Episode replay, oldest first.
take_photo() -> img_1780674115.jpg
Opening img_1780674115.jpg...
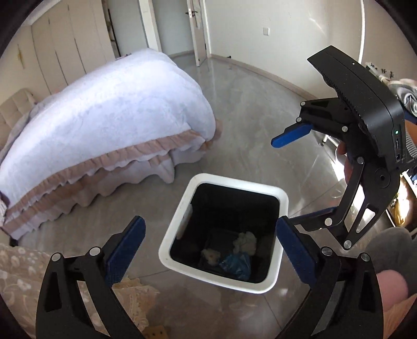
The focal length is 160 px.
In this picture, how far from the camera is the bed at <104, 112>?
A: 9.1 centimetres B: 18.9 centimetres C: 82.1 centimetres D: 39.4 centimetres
D: 39.4 centimetres
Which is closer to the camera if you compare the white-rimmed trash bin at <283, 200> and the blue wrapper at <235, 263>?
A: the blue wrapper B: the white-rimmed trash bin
B: the white-rimmed trash bin
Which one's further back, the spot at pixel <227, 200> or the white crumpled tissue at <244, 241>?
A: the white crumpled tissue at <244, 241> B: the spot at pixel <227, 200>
A: the white crumpled tissue at <244, 241>
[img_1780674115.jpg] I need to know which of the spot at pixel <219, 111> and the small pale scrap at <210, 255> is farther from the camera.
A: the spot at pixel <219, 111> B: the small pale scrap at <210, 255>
A: the spot at pixel <219, 111>
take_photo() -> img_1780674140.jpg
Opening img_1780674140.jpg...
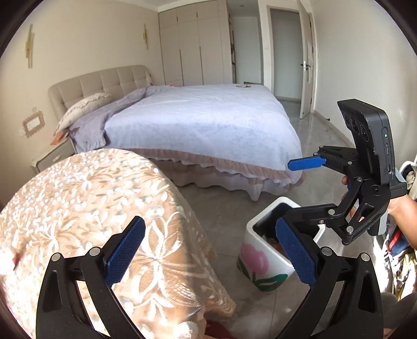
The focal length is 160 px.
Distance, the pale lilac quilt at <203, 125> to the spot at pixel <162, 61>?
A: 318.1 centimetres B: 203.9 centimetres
A: 318.1 centimetres
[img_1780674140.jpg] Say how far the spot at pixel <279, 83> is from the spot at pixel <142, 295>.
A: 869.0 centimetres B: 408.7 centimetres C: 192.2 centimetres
B: 408.7 centimetres
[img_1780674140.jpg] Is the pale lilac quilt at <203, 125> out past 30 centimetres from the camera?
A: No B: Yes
B: Yes
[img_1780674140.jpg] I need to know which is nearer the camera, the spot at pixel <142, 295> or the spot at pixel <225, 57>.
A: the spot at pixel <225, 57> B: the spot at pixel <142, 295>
B: the spot at pixel <142, 295>
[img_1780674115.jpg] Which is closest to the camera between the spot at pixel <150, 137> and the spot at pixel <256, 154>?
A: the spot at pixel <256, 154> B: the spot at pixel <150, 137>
B: the spot at pixel <150, 137>
